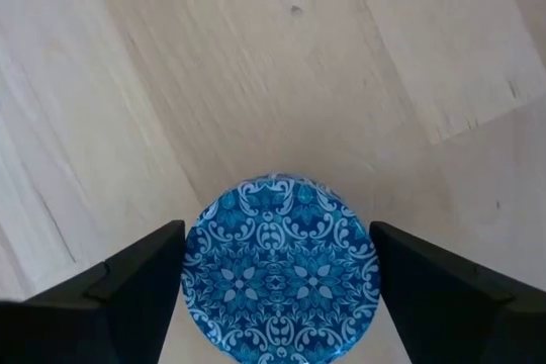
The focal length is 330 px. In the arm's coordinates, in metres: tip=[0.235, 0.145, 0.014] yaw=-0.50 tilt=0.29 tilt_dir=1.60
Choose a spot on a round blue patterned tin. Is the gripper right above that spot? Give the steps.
Round blue patterned tin: pixel (277, 267)
Going straight down, the gripper lands at: (282, 235)
Offset right in the image ≈ -0.001 m
Offset up in the image ≈ -0.005 m
Image right, in the arm's axes = (cos(yaw), sin(yaw)) = (cos(-0.50), sin(-0.50)) = (0.878, -0.479)
Image up, in the arm's axes = (-sin(yaw), cos(yaw)) = (0.479, 0.878)
Move = offset right · image right + offset up · image up = -0.001 · (0.878, -0.479) + (-0.005) · (0.479, 0.878) = (-0.003, -0.004) m
Goal = tip + move = (0.235, 0.145) + (-0.003, -0.004) = (0.232, 0.141) m
Length of the move = √((-0.003)² + (-0.004)²) = 0.005 m
Lined up (within 0.02 m)? 0.005 < 0.02, so yes
